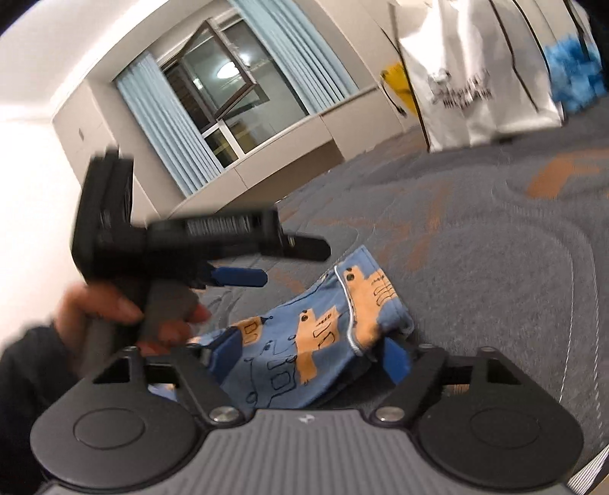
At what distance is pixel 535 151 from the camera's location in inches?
10.35

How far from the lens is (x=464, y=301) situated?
0.153 meters

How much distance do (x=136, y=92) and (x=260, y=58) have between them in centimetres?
119.8

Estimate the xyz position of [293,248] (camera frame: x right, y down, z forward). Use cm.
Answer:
(-0.9, -0.8, 16.7)

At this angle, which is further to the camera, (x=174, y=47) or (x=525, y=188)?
(x=174, y=47)

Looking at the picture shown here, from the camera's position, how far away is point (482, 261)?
0.566 ft

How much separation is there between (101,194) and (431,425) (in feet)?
0.609

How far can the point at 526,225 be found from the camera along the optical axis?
6.69 inches

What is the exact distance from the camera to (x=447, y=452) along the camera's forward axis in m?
0.041

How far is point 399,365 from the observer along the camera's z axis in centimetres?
9.5

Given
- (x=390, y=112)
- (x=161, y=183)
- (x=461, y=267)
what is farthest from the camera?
(x=161, y=183)

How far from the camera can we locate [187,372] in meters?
0.074

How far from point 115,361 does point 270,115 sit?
2.588 m

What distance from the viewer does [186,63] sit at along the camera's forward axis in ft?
6.497

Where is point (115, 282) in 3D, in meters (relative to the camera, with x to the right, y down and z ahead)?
(-0.115, 0.012, 0.139)

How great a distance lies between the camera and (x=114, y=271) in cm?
13.6

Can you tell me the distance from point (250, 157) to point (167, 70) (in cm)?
145.1

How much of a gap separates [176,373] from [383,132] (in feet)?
6.176

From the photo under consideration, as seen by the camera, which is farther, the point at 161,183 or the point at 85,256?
the point at 161,183

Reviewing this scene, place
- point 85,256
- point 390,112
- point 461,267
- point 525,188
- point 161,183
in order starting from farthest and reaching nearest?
point 161,183
point 390,112
point 525,188
point 461,267
point 85,256

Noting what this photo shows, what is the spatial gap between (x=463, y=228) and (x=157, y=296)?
0.245m

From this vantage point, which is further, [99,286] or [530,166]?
[530,166]

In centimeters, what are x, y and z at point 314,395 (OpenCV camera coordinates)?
(0.3, 7.1, 13.9)
